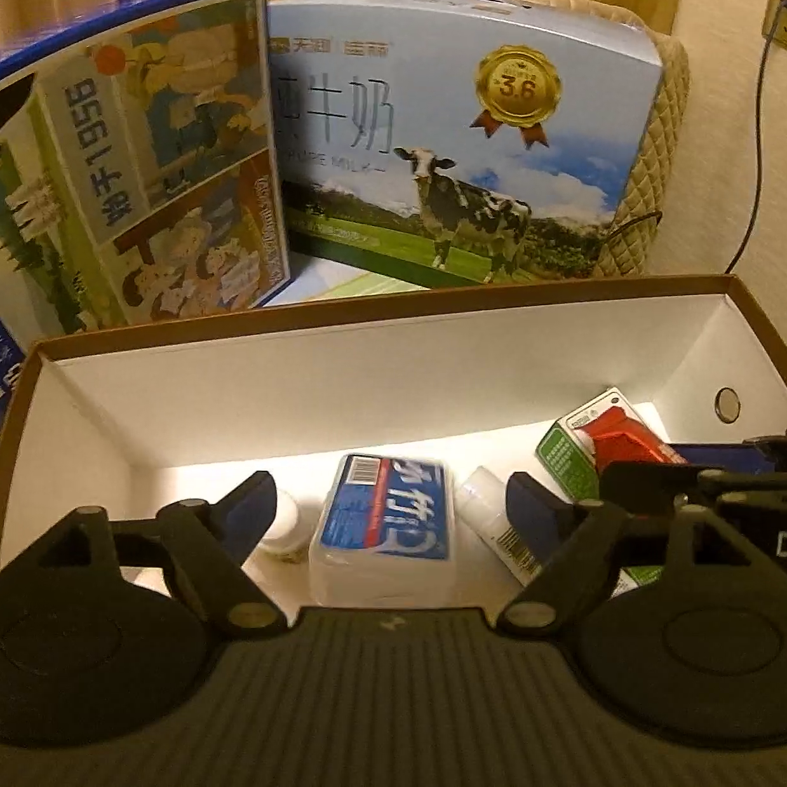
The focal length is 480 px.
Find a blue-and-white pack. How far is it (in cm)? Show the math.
Position in the image: (388, 504)
Edges: (329, 499), (449, 513)
Span in the image = sqrt((449 - 329)^2 + (513 - 499)^2) = 121 px
Actual span ≈ 3.6 cm
Depth = focal length * actual span / span in the image = 480 * 3.6 / 121 = 14.3 cm
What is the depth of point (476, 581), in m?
0.221
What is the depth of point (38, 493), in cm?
14.7
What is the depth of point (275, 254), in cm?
31.7
